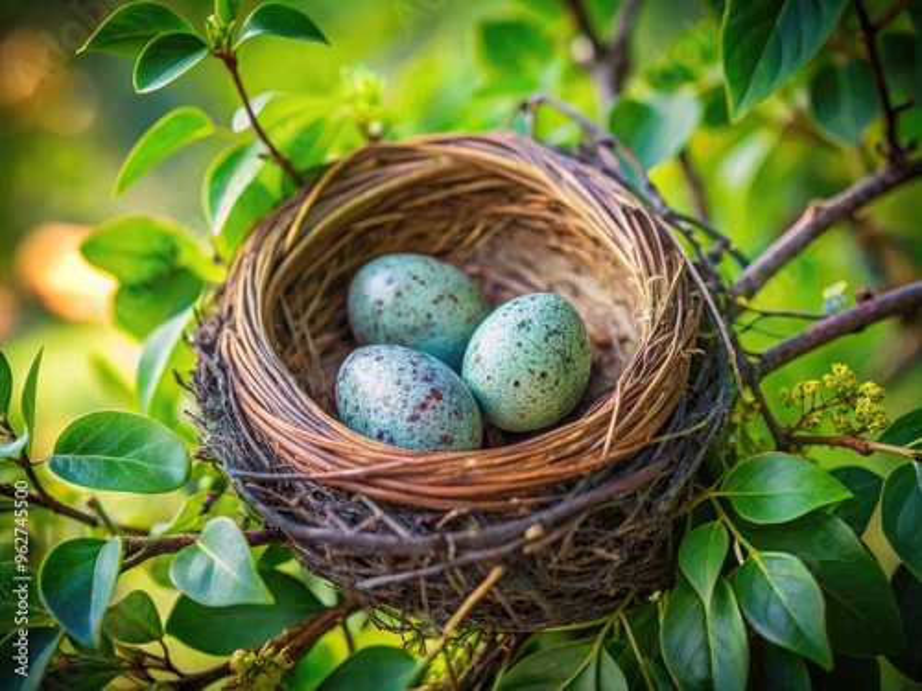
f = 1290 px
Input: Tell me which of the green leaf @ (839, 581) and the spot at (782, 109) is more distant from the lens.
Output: the spot at (782, 109)
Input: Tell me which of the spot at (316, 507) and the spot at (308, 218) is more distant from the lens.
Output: the spot at (308, 218)
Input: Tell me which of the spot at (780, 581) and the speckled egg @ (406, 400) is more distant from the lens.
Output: the speckled egg @ (406, 400)
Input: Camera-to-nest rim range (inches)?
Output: 8.8 in
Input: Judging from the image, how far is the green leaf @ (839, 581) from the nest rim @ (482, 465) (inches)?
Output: 2.5 in
